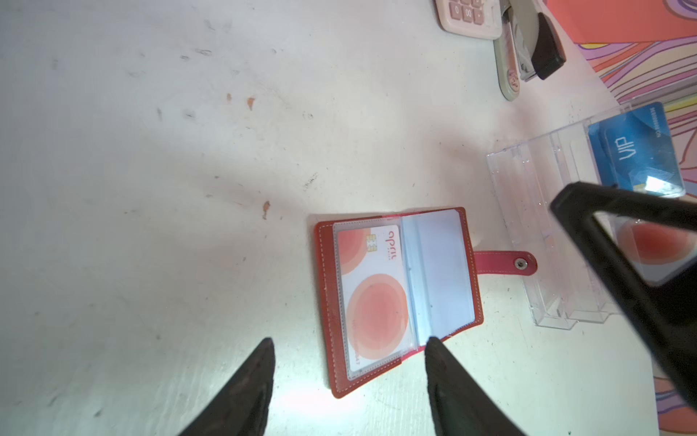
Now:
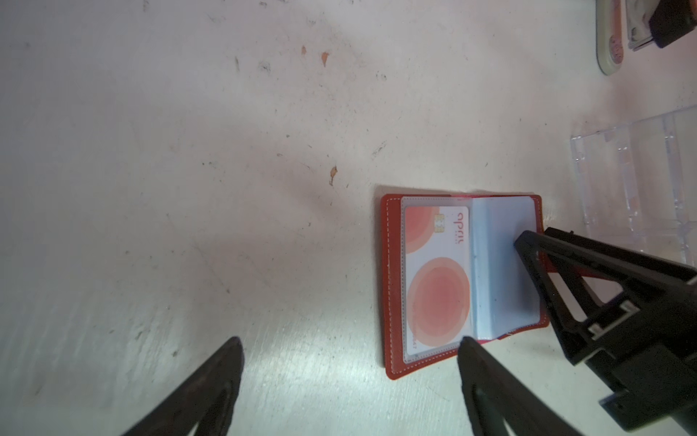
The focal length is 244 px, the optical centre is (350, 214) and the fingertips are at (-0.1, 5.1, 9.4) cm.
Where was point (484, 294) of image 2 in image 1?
[421, 302]
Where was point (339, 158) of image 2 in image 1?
[271, 193]
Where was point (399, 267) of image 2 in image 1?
[336, 288]
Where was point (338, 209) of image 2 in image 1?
[273, 241]
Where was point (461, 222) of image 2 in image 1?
[393, 240]
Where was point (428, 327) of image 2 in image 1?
[370, 342]
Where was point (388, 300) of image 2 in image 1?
[328, 322]
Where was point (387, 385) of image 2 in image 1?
[335, 405]
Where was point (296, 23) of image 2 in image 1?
[220, 73]
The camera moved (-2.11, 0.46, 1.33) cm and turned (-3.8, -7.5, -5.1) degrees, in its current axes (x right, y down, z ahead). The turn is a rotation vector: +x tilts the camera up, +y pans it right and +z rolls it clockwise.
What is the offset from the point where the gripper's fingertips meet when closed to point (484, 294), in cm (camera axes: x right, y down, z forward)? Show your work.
In image 1: (421, 302)
Lens distortion: small
With the camera's turn undone = (421, 302) rotated by (3.8, 7.5, 5.1) degrees = (447, 295)
Disparity in x = 447 - 484 = -37 px
Pixels from centre = 447 - 350 = 97 px
Depth = (focal length * move right - pixels from centre * move ahead) / disparity = (244 * (-2.11) - 97 * 1.33) / (-37) = (-514.84 - 129.01) / (-37) = -643.85 / (-37) = 17.4 cm
Right of the camera: about 9.6 cm
Down from the camera: about 5.3 cm
Offset = (right, down, depth) - fingertips = (9.6, 5.3, 17.4) - (-0.1, 5.1, 9.4) = (9.7, 0.2, 8.0) cm
Between the fingers? no
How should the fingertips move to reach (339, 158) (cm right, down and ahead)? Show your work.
In image 1: (271, 193)
Lens distortion: small
With the camera's turn undone = (271, 193) rotated by (3.8, 7.5, 5.1) degrees = (307, 172)
Disparity in x = 307 - 339 = -32 px
Pixels from centre = 307 - 350 = -43 px
Depth = (focal length * move right - pixels from centre * move ahead) / disparity = (244 * (-2.11) - (-43) * 1.33) / (-32) = (-514.84 - (-57.19)) / (-32) = -457.65 / (-32) = 14.3 cm
Right of the camera: about -0.6 cm
Down from the camera: about -3.1 cm
Offset = (right, down, depth) - fingertips = (-0.6, -3.1, 14.3) - (-0.1, 5.1, 9.4) = (-0.5, -8.2, 4.9) cm
Between the fingers? no
